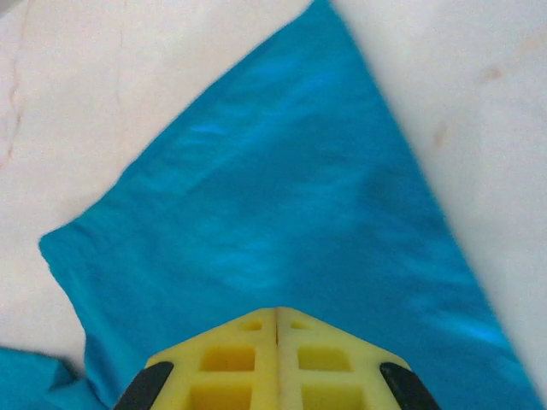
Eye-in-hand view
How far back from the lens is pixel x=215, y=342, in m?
Estimated at 0.072 m.

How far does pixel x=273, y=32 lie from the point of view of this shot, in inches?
Around 4.4 in.

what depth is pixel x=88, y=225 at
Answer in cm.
Roughly 16.0 cm.

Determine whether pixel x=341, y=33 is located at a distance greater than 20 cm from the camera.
nope

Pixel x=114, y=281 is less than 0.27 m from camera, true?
yep

